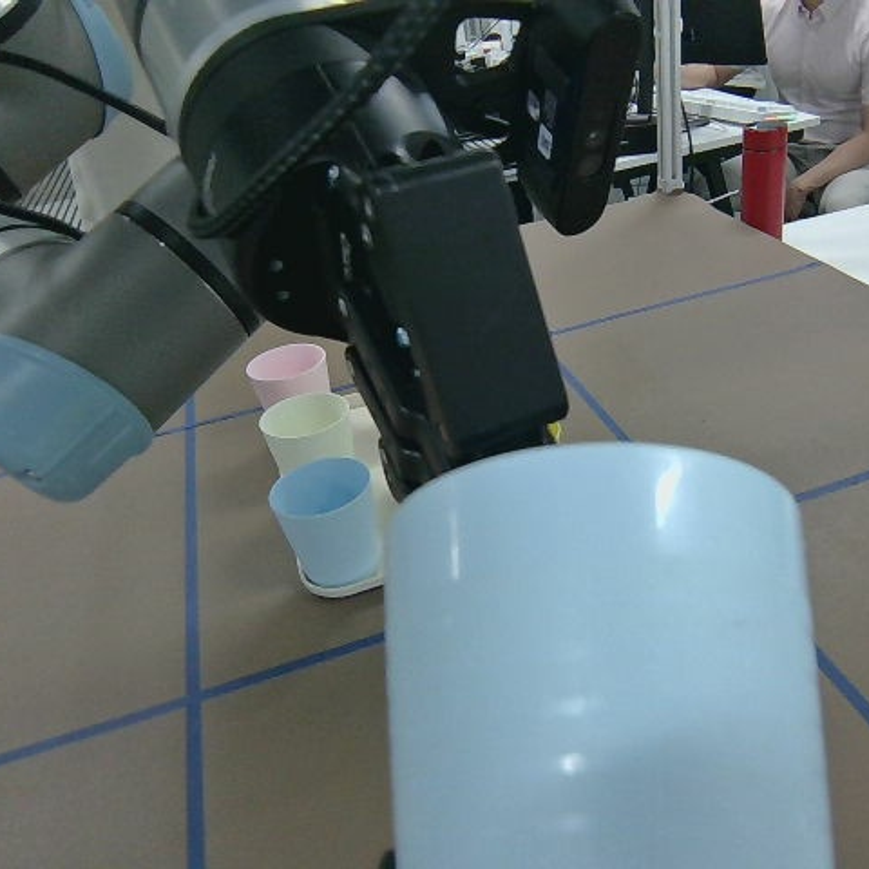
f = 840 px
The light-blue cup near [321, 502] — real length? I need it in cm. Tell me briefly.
Estimated 10.4 cm.
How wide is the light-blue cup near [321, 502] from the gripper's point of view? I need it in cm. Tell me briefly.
Probably around 6.5 cm.
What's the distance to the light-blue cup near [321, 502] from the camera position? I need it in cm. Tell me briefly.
Roughly 66.7 cm from the viewpoint.
